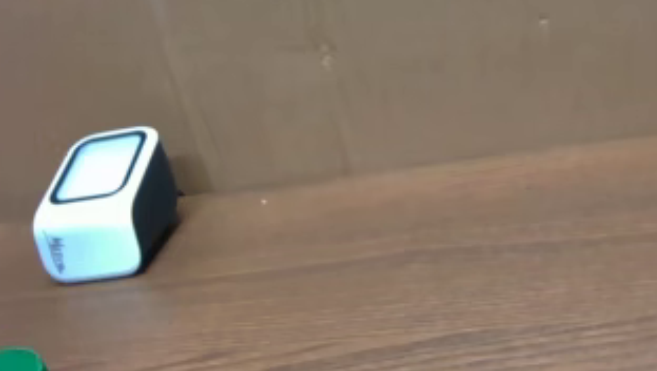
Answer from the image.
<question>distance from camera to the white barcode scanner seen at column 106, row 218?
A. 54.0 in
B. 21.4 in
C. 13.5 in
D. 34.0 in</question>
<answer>B.</answer>
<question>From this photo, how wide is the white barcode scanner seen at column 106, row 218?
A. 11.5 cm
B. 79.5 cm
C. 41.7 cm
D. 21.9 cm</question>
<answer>A.</answer>
